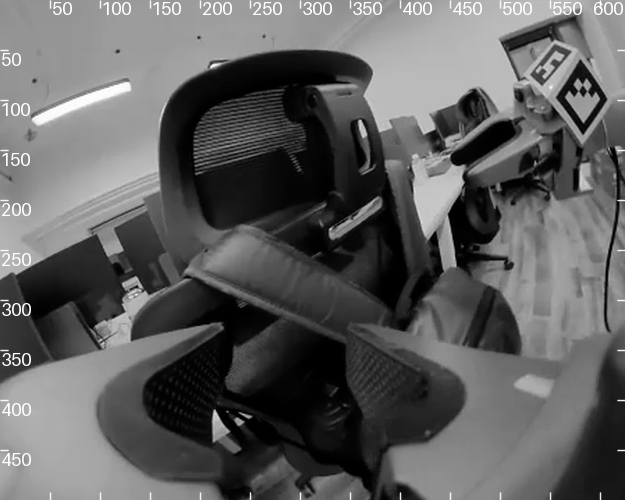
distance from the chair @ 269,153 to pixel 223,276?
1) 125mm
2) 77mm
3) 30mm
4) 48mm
1) 125mm
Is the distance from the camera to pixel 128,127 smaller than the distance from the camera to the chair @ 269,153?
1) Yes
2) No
2) No
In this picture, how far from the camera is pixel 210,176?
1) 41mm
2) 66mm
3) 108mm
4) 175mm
4) 175mm
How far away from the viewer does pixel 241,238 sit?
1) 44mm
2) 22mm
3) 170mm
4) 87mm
3) 170mm
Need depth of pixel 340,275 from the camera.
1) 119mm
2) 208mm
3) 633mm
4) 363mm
2) 208mm
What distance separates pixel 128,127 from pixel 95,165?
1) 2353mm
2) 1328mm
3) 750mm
3) 750mm
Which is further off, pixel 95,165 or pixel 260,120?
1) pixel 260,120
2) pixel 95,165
2) pixel 95,165
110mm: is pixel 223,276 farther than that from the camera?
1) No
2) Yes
2) Yes
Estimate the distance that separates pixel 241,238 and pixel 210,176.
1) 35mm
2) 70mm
2) 70mm
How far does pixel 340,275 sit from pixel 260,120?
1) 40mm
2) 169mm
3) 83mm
2) 169mm
